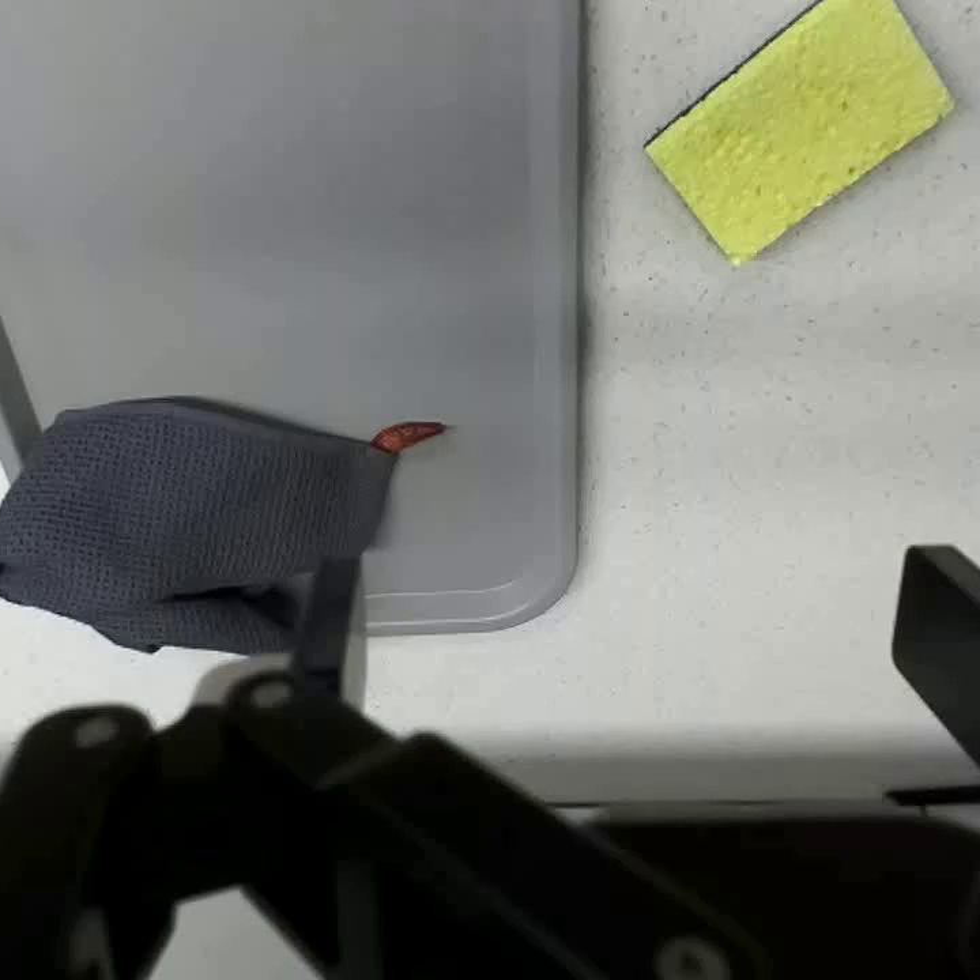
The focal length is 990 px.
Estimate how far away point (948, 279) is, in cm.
47.9
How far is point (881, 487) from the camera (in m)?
0.549
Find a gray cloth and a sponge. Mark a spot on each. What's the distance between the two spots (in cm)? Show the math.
Gray cloth: at (184, 501), depth ≈ 50.3 cm
Sponge: at (837, 93), depth ≈ 41.9 cm
Offset in the image plane ≈ 34.5 cm
Depth offset = 50.3 − 41.9 = 8.4 cm
Distance = √(offset in the image plane² + depth offset²) = √(34.5² + 8.4²) = 35.5 cm
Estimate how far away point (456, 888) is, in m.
0.080
